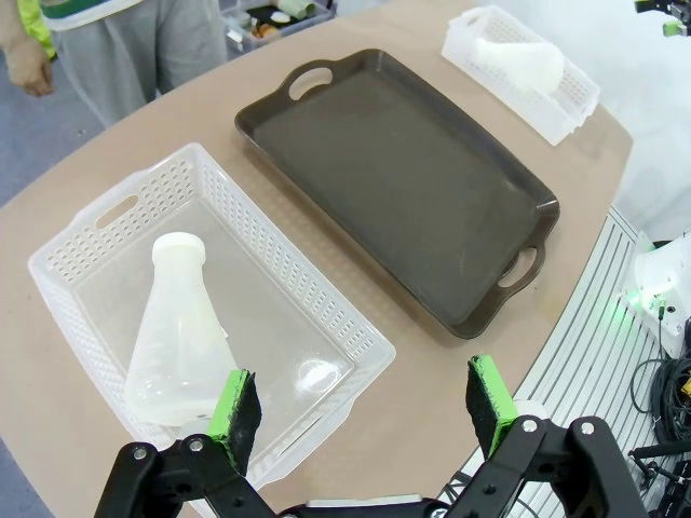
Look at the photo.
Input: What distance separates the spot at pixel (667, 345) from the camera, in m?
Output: 0.643 m
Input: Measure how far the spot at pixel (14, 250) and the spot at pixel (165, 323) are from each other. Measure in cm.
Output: 26.2 cm
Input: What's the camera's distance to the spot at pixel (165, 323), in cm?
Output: 29.6 cm
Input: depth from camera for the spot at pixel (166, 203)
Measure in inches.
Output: 15.4 in
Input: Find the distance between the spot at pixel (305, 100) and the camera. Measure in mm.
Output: 512 mm
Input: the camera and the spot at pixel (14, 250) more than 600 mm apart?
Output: Nope
